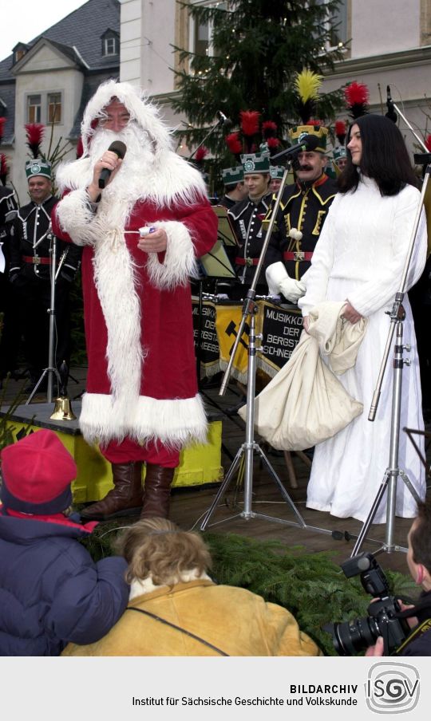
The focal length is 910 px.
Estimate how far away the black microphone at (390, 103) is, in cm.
594.1
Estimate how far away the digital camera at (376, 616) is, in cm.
226.0
